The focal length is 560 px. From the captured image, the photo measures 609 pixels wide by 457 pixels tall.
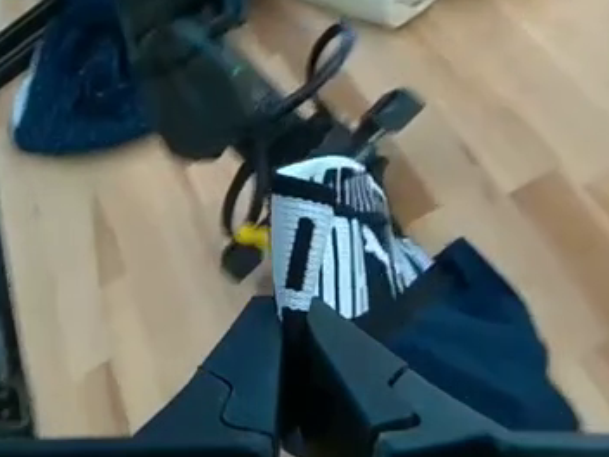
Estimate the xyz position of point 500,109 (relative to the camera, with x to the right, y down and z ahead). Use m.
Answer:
(0.153, -0.093, 0.463)

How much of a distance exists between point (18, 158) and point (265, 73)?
1.042 feet

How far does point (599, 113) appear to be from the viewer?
43.7cm

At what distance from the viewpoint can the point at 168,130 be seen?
321 mm

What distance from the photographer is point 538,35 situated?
476 mm

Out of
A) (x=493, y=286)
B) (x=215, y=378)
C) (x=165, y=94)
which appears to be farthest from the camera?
(x=493, y=286)

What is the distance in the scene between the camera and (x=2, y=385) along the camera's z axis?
0.473 meters

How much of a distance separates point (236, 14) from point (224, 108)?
8.1cm

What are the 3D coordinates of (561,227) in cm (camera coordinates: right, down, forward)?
(17.7, -0.1, 41.5)

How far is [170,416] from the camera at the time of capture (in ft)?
0.201

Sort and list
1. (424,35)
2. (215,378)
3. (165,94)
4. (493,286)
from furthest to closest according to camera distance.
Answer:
(424,35) → (493,286) → (165,94) → (215,378)

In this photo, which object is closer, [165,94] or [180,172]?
[165,94]

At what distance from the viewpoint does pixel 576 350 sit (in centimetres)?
38.3

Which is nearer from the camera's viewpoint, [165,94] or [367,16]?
[165,94]

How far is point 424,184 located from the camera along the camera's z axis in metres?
0.459

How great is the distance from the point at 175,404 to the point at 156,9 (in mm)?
352

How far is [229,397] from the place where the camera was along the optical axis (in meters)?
0.066

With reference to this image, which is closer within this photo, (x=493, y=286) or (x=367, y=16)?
(x=493, y=286)

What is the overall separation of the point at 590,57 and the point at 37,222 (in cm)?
53.7

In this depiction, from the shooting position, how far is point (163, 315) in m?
0.486

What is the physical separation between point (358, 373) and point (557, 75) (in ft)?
1.472

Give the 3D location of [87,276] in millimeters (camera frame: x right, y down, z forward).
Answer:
(-214, 47, 530)

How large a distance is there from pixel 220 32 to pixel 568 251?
0.278 meters
